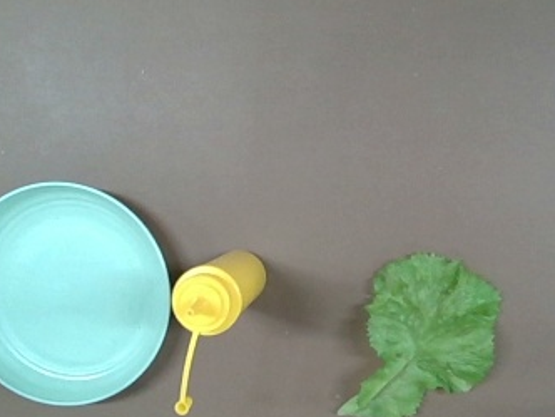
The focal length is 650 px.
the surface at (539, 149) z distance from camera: 53.7 centimetres
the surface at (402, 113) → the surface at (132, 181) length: 24.4 centimetres
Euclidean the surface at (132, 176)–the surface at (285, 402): 24.4 centimetres
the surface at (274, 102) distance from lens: 56.8 centimetres
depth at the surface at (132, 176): 58.8 centimetres
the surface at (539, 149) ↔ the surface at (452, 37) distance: 12.0 centimetres
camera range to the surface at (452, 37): 54.4 centimetres
